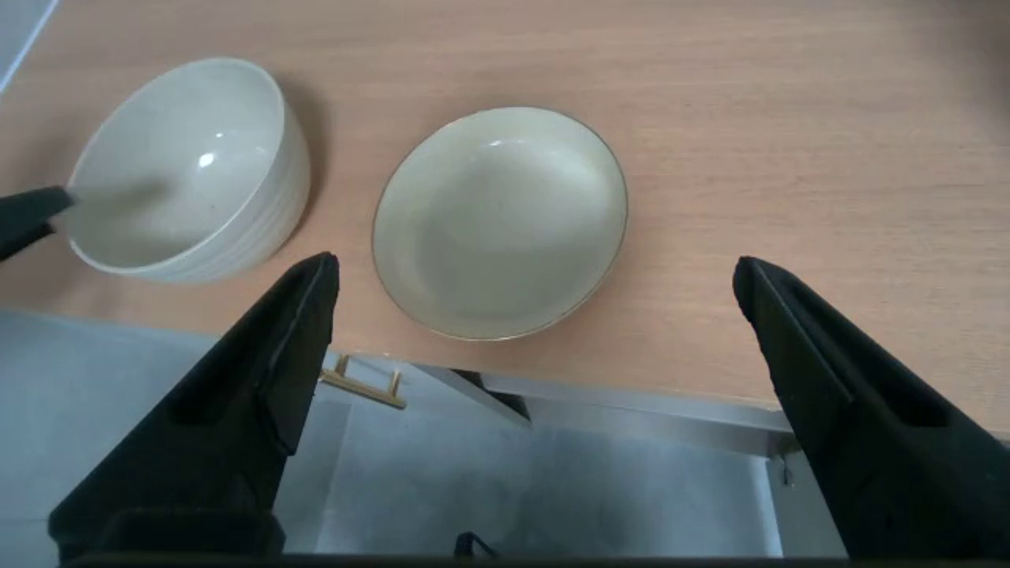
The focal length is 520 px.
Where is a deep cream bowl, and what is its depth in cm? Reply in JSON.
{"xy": [180, 166], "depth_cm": 36.3}
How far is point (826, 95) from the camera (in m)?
0.301
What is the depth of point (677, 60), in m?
0.341
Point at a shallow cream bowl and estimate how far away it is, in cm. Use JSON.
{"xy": [497, 221], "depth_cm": 31.6}
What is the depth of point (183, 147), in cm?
36.4
